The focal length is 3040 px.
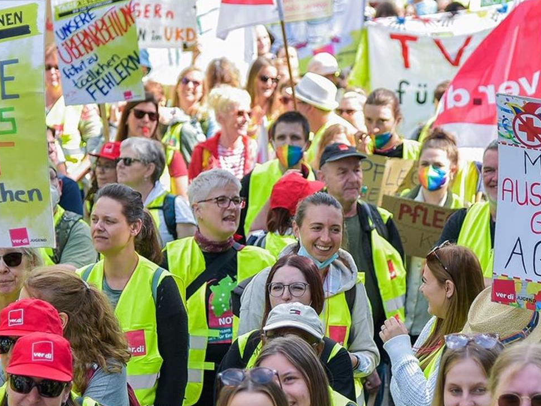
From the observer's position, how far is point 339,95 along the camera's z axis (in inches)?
1109

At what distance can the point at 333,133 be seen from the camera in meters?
20.2

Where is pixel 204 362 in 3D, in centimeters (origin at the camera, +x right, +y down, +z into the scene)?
(-32, 78, 1490)

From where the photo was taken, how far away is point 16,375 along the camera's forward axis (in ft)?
32.2

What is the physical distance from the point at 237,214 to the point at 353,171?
1.67m

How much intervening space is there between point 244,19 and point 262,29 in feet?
26.8

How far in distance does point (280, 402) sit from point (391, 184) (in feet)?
35.2

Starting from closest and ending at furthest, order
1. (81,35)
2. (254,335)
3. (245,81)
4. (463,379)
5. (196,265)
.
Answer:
(463,379) < (254,335) < (196,265) < (81,35) < (245,81)

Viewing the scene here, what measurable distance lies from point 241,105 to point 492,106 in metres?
1.78

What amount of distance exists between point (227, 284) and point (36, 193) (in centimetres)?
428

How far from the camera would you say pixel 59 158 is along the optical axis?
70.6ft

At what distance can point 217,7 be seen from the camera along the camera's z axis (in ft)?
108

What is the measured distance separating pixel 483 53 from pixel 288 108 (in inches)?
187

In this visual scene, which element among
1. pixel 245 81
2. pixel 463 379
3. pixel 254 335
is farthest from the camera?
pixel 245 81

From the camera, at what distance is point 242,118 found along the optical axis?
21036 mm

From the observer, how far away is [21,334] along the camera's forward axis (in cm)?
1044

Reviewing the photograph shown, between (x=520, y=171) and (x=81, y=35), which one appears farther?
(x=81, y=35)

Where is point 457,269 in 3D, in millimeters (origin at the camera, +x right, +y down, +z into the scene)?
(791, 282, 12877)

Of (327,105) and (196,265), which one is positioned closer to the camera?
(196,265)

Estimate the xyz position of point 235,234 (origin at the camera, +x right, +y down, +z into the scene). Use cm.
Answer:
(-21, 19, 1812)

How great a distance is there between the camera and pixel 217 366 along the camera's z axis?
15.0 m

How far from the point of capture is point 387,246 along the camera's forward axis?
1631cm

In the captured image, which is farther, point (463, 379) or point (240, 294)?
point (240, 294)
